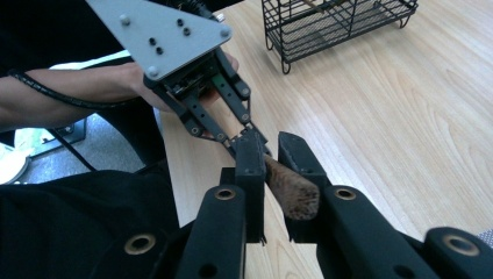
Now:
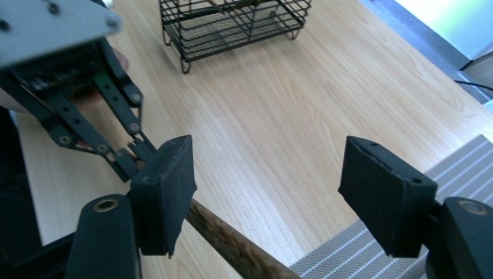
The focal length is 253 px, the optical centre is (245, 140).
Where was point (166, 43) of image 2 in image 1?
[269, 48]
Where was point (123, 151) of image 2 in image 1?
[236, 138]
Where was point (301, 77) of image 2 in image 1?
[411, 68]
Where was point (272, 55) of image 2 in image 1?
[376, 47]
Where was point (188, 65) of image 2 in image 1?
[288, 66]
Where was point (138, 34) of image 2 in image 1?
[245, 43]
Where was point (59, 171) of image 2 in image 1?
[187, 158]
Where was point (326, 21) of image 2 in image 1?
[447, 0]
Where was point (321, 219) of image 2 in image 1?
[433, 222]
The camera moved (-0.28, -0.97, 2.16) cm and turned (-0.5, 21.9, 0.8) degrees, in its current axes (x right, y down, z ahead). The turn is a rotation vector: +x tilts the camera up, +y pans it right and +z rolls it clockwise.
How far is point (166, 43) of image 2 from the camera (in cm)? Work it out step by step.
Match in image 1: (269, 48)
Lens distortion: small
Corrected for the turn = (269, 48) rotated by (0.5, -21.9, -0.8) degrees = (169, 42)
Disparity in x = 169 - 166 = 3 px, too small to triangulate
Depth ≈ 37.6 cm
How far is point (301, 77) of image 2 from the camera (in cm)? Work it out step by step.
Match in image 1: (411, 68)
Lens distortion: small
Corrected for the turn = (411, 68) rotated by (0.5, -21.9, -0.8) degrees = (295, 75)
Disparity in x = 295 - 301 = -6 px, too small to triangulate
Depth ≈ 37.8 cm
